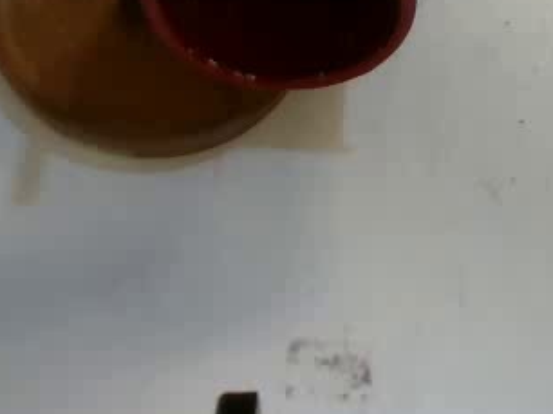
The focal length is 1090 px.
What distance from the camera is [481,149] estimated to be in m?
0.472

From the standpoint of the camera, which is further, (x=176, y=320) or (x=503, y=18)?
(x=503, y=18)

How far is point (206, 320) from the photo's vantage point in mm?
435

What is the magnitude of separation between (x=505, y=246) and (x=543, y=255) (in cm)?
1.6

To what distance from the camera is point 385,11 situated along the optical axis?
41.2 centimetres

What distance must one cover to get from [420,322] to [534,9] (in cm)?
16.5

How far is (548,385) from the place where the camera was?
1.398ft

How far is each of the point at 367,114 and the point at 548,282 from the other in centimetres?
10.6

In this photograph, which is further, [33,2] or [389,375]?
[33,2]

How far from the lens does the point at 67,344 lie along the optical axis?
0.430 meters

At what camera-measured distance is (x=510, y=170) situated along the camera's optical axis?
46.8 cm

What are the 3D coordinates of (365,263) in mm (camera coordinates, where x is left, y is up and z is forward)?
(-37, -23, 448)

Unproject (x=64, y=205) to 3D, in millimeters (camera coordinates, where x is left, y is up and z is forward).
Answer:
(88, 1, 457)

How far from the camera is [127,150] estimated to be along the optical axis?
0.465 m

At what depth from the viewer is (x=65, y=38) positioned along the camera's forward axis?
475mm

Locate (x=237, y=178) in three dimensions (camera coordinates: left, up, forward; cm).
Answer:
(1.6, 1.2, 46.4)

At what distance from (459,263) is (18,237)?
181 mm

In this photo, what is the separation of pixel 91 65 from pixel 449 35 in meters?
0.161

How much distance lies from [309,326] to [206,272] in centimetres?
4.8

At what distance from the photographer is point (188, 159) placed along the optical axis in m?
0.467
